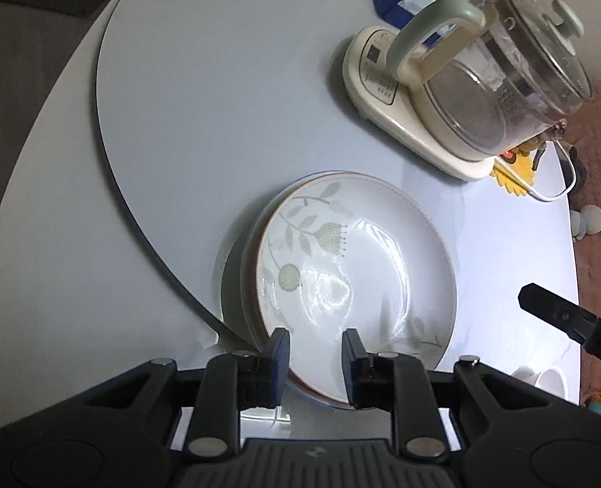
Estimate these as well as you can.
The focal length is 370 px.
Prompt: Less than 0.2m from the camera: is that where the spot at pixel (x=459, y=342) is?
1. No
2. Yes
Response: 1

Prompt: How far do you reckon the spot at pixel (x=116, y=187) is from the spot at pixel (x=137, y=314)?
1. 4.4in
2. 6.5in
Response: 1

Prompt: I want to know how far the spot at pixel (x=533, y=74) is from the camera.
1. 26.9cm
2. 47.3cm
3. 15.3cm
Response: 1

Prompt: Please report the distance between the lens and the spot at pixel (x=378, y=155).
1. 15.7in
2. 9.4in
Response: 1

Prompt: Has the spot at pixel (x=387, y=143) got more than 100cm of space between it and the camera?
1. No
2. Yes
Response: 1

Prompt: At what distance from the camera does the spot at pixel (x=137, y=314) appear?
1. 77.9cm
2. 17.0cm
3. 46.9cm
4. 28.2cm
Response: 4

